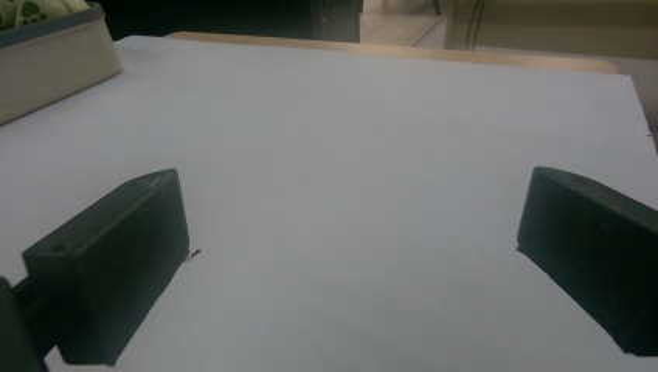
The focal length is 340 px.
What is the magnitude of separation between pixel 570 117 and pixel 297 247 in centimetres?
26.8

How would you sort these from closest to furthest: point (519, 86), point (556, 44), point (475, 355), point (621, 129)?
point (475, 355) < point (621, 129) < point (519, 86) < point (556, 44)

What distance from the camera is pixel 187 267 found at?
0.664 ft

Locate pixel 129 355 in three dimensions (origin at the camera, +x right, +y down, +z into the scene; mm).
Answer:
(-98, 84, 164)

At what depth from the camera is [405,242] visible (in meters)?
0.206

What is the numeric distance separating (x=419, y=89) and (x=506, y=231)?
21.1cm

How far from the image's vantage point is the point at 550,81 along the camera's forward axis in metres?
0.354

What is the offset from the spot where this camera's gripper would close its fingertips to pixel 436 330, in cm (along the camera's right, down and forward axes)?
(4.3, 6.4, 5.0)

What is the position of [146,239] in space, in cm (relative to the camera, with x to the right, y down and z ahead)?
(-3.7, 1.1, 6.8)

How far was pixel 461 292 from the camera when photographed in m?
0.177

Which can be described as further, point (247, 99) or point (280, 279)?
point (247, 99)

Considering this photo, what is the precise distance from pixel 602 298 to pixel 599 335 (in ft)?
0.390

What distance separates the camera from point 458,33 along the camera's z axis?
1.428 m

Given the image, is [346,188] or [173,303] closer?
[173,303]

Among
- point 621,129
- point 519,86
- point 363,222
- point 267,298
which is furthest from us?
point 519,86

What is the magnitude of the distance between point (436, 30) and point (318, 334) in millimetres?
3007

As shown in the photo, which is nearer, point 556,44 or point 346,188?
point 346,188

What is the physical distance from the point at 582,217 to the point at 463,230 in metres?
0.144

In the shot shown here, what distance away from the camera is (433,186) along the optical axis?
24.3cm

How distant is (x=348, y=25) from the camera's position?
196.3 cm

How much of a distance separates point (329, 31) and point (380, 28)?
4.363 ft

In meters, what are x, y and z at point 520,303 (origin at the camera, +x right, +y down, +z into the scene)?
(0.097, 0.059, 0.169)

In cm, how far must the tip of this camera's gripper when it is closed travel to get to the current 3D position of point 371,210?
11.9

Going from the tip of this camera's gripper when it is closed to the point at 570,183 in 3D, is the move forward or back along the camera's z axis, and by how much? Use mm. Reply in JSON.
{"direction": "back", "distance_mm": 39}

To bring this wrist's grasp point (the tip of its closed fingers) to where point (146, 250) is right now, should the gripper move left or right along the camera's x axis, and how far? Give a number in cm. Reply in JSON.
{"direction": "left", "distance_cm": 4.5}

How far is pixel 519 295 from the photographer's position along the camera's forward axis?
6.78 inches

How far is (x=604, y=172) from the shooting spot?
0.238 m
